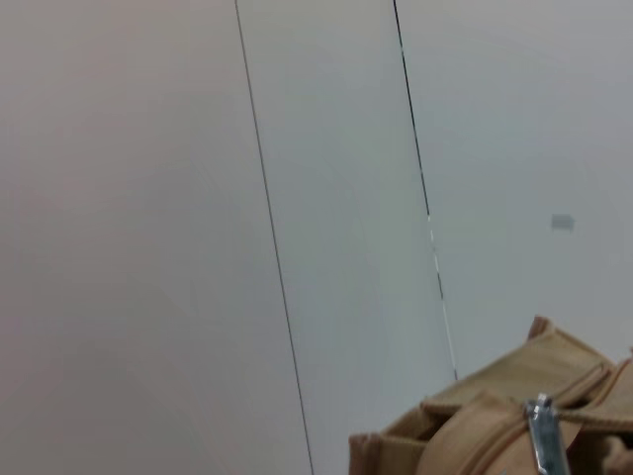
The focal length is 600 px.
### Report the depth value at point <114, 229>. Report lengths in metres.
0.485 m

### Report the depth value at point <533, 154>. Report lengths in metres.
0.889 m

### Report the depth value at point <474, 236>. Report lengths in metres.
0.946 m

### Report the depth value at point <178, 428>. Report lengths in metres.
0.510 m

